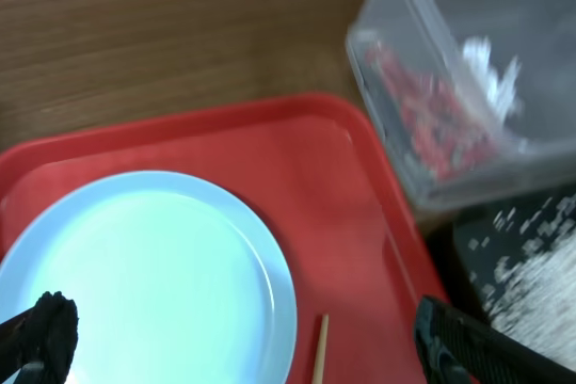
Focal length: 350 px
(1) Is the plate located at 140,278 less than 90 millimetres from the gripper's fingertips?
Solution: no
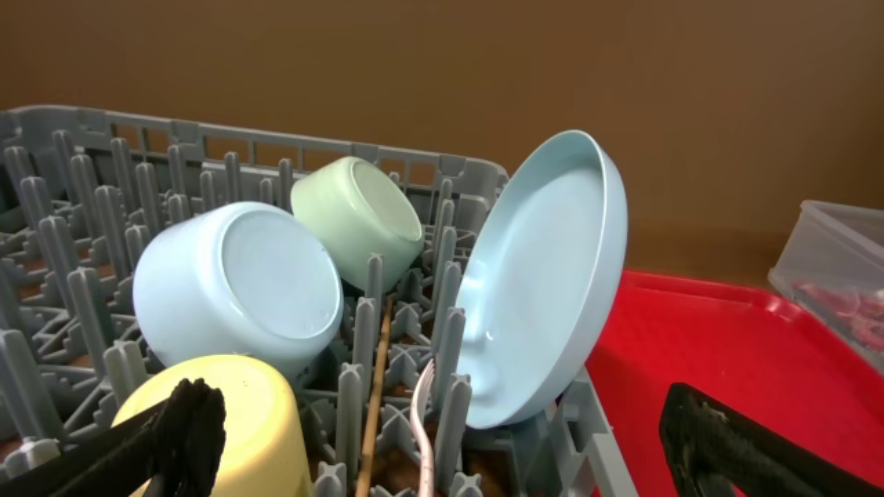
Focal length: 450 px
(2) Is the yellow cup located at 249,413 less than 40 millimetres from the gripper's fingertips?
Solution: no
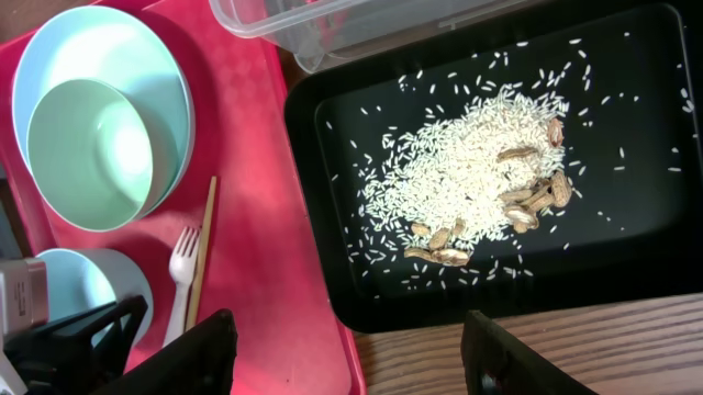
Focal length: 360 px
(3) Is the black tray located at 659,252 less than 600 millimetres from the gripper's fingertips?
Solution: yes
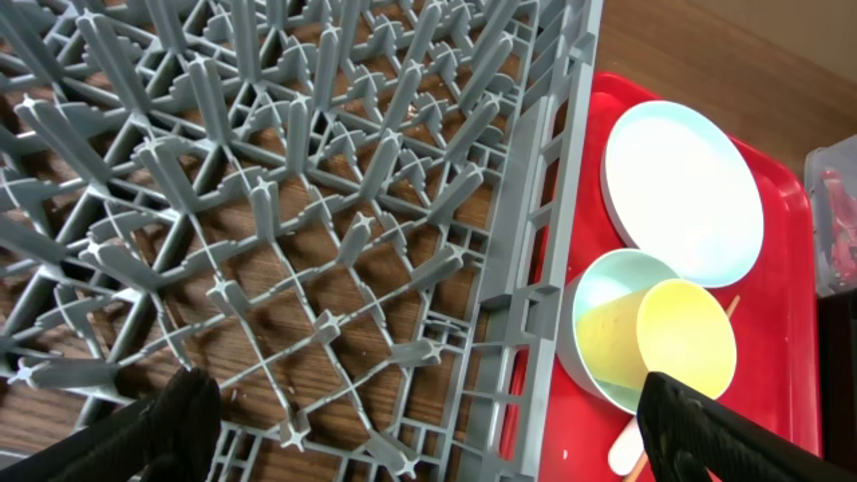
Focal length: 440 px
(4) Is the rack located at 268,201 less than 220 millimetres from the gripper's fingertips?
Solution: yes
